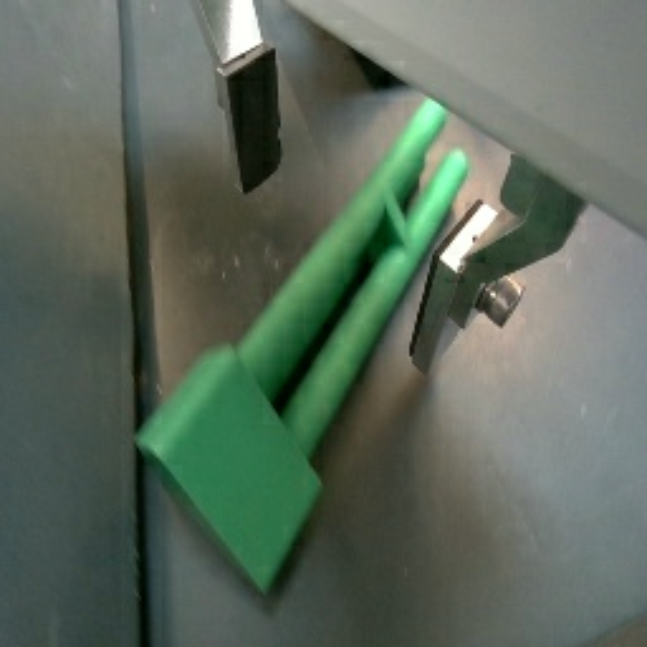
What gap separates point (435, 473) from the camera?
124mm

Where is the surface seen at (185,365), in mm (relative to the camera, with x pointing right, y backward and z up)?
(-47, -143, -11)

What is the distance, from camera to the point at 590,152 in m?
0.054

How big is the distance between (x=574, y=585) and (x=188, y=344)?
13.5 centimetres

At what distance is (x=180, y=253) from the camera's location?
0.554 feet

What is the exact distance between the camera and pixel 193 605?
0.355ft

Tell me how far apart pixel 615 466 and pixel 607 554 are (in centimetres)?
2.3

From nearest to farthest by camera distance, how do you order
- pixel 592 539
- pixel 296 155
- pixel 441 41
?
pixel 441 41 → pixel 592 539 → pixel 296 155

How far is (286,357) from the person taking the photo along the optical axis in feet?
0.371

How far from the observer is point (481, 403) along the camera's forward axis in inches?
5.31

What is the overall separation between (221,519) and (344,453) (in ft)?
0.158

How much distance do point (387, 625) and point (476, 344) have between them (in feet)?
0.259

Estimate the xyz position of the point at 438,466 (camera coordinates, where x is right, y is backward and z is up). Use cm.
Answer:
(3.9, -12.5, -3.4)

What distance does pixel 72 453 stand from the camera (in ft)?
0.344

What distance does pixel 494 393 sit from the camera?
5.37 inches

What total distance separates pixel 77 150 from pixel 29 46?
4.8 centimetres

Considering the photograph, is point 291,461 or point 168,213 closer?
point 291,461

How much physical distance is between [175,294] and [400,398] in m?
0.093

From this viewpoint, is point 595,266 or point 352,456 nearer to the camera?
point 352,456

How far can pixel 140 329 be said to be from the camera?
5.94 inches

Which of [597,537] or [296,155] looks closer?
[597,537]

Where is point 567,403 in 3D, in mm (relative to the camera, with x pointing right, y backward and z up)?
(86, -134, -20)

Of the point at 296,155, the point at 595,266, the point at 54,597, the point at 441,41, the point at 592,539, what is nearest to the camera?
the point at 441,41
